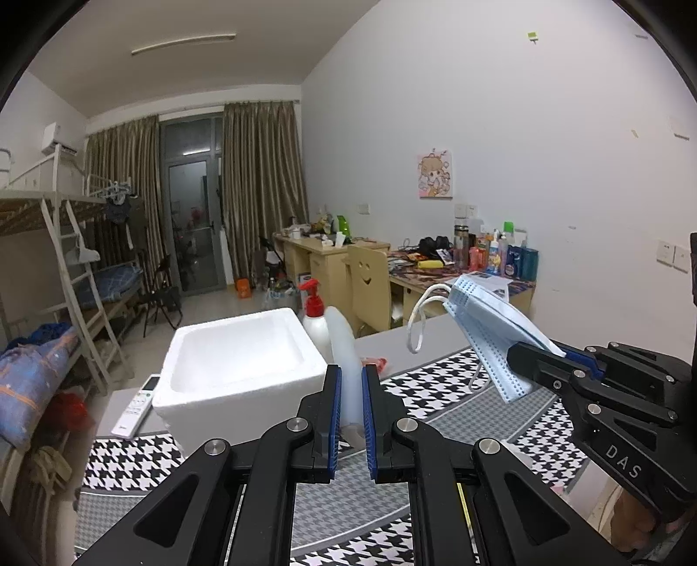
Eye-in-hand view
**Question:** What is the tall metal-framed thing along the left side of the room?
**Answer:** It is a bunk bed with a ladder.

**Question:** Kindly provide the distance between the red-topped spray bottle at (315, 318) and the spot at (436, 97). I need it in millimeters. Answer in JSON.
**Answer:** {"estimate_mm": 1675}

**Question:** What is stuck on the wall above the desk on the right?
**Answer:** A colourful cartoon picture

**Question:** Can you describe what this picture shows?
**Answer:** It shows a dorm-like room with beds, desks and curtains, seen past black grippers over a table with a patterned cloth.

